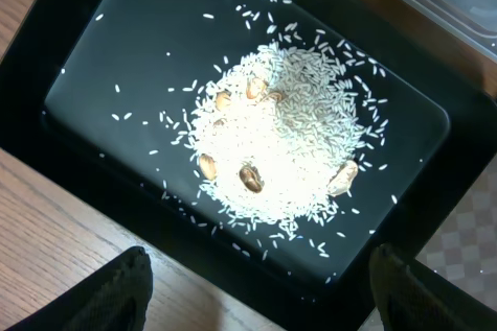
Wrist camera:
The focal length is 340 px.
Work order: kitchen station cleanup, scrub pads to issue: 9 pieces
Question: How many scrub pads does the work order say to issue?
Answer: The work order says to issue 9 pieces.

Question: gripper has to go right for the rice near (276, 134)? Return a boolean.
Answer: true

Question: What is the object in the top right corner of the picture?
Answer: It is part of a clear, see-through plastic item, possibly a container or lid.

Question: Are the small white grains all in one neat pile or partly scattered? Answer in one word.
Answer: Scattered

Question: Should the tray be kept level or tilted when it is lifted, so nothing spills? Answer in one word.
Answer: Level

Question: How far is the rice near (276, 134) from me, looking through this camera?
Answer: Roughly 9.1 inches from the viewpoint.

Question: To aim at the black tray near (77, 70), where should the TCP go, across and up or down?
Answer: 4.9 inches left and 0.6 inches up to line up with the black tray near (77, 70).

